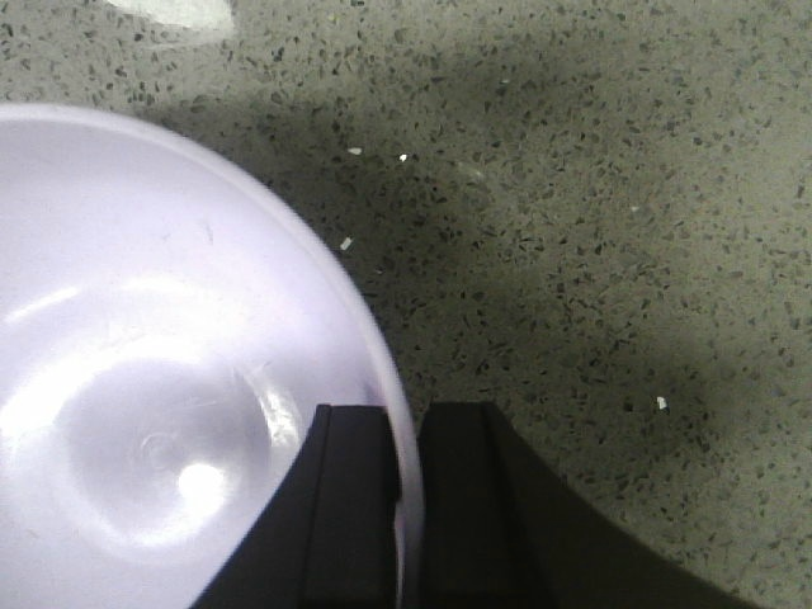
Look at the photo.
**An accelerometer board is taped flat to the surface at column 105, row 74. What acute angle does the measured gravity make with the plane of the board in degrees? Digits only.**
90

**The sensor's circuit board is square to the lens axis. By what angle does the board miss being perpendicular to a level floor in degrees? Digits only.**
86

